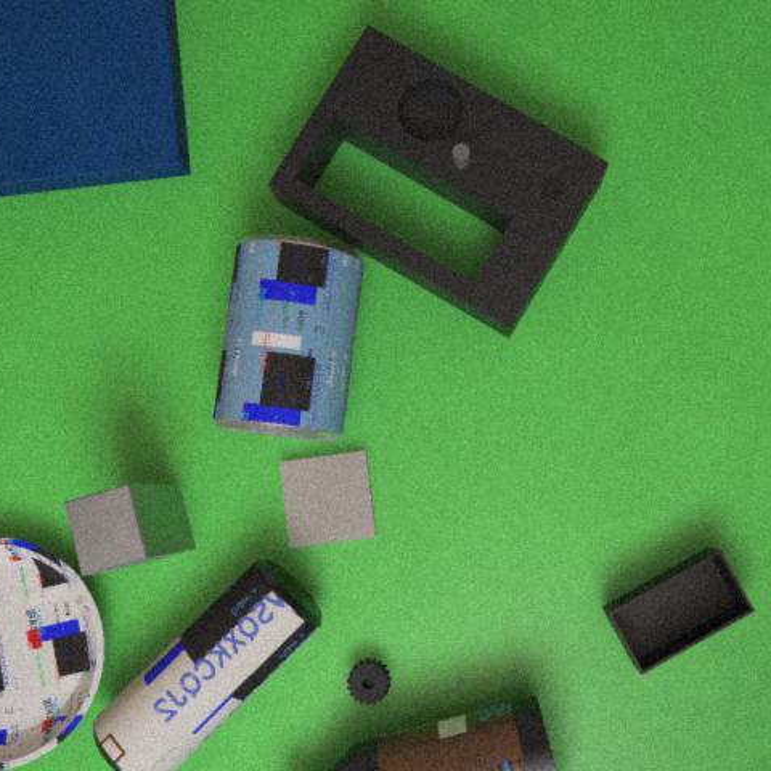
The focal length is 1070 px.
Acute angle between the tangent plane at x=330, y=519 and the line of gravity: 90 degrees
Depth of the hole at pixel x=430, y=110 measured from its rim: 16 millimetres
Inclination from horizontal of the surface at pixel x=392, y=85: 0 degrees
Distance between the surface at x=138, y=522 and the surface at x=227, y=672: 100 millimetres
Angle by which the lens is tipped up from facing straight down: 8 degrees
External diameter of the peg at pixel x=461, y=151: 10 millimetres
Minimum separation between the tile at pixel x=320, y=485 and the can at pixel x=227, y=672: 12 millimetres
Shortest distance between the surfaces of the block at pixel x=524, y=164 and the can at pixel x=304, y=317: 8 millimetres
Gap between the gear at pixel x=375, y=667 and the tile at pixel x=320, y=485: 71 millimetres
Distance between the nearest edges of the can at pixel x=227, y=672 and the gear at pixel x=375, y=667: 31 millimetres
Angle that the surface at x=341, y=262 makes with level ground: 50 degrees
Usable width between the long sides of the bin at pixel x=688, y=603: 35 millimetres
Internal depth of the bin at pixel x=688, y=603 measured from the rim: 34 millimetres
